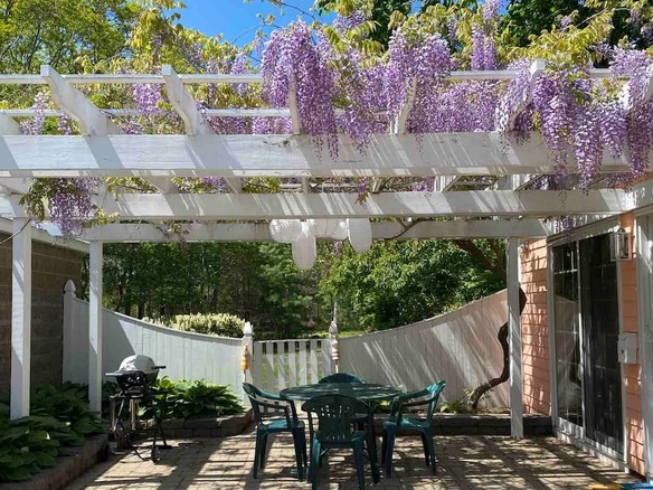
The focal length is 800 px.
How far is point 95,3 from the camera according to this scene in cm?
1819

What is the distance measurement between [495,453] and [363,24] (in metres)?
4.51

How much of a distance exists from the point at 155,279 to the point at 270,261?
10.5 ft

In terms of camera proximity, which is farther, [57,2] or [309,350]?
[57,2]

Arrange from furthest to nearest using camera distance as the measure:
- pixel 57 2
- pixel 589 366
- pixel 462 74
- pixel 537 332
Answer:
pixel 57 2, pixel 537 332, pixel 589 366, pixel 462 74

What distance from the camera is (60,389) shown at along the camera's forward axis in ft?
30.2

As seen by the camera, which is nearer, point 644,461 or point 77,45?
point 644,461

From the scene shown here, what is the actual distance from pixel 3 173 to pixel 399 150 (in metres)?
2.09

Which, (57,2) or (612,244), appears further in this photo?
(57,2)

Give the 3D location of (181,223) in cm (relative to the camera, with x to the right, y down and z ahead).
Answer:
(-152, -23, 841)

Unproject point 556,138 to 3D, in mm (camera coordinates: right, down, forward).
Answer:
(1158, -538, 4062)

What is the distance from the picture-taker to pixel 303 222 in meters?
7.13

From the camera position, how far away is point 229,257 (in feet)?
58.8

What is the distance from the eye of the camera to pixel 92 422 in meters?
7.47

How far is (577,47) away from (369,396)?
3.39m

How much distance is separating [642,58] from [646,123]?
12.7 inches

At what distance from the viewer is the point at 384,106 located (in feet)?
14.5

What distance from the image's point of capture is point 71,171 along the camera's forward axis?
4210 millimetres

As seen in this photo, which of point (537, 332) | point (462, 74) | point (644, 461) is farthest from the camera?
point (537, 332)

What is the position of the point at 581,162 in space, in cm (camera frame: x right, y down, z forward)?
(131, -42, 413)

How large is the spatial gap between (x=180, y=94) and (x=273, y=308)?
50.6 feet

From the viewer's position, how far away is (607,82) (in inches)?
166

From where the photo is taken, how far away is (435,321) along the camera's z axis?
9861 mm
